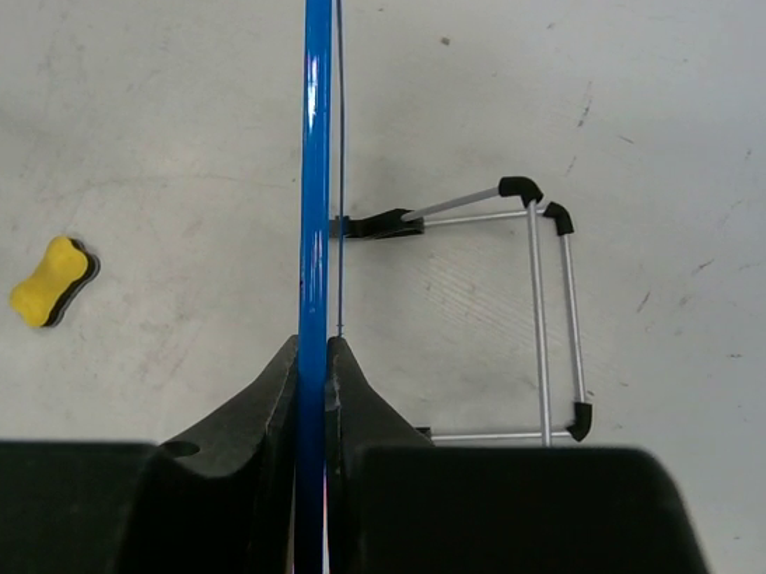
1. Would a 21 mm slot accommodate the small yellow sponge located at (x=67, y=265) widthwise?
nope
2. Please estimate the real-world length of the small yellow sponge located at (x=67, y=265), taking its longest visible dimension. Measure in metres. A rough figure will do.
0.07 m.
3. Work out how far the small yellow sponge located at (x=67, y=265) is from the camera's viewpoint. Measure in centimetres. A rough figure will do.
42 cm.
